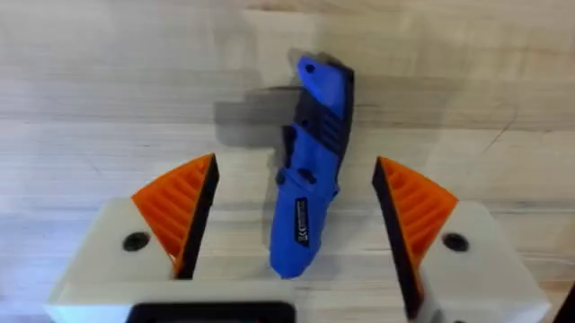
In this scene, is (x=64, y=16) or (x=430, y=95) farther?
(x=430, y=95)

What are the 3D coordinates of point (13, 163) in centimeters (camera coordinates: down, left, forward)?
(0.6, 24.0, 28.4)

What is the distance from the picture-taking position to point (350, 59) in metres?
0.268

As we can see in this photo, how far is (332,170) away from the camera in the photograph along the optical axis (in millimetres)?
266

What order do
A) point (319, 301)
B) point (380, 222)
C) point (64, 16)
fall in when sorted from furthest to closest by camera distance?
point (319, 301) → point (380, 222) → point (64, 16)

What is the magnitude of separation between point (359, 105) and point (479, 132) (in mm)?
117

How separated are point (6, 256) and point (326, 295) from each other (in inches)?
12.94

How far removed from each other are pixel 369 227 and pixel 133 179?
233 mm

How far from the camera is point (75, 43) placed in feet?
0.817

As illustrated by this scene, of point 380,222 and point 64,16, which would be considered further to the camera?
point 380,222

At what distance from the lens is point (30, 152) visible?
28.1cm

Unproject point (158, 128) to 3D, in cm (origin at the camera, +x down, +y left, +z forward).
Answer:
(-2.4, 11.3, 28.0)

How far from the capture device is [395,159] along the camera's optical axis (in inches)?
12.11

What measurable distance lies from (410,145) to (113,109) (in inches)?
10.22

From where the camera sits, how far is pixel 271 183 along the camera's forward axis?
1.012ft

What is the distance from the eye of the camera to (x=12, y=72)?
25.4 centimetres

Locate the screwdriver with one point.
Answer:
(309, 170)

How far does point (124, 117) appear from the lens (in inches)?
10.80
